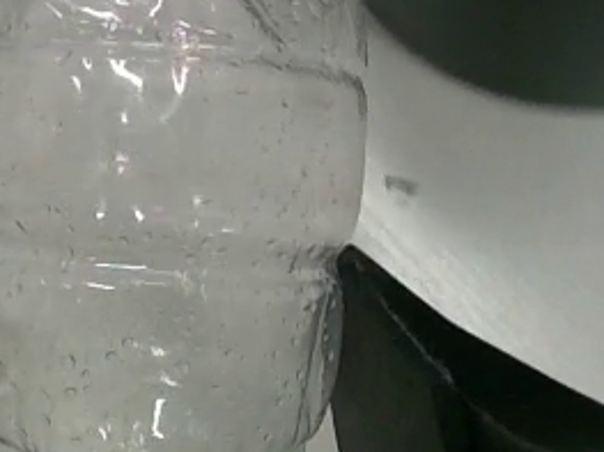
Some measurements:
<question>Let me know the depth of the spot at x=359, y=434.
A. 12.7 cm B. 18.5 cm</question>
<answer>A</answer>
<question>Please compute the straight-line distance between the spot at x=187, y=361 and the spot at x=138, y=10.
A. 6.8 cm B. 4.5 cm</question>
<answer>B</answer>
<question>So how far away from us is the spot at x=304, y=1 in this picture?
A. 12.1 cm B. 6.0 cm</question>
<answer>A</answer>
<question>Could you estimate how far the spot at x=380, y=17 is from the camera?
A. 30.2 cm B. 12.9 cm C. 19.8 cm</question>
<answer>A</answer>
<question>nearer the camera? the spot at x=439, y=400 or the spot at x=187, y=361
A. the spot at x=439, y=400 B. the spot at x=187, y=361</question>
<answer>A</answer>
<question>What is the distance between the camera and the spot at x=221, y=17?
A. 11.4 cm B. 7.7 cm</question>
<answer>A</answer>
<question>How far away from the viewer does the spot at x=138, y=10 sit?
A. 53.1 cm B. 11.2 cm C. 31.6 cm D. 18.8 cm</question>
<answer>B</answer>
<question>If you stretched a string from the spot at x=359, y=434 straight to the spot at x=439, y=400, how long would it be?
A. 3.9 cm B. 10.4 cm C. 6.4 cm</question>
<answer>A</answer>
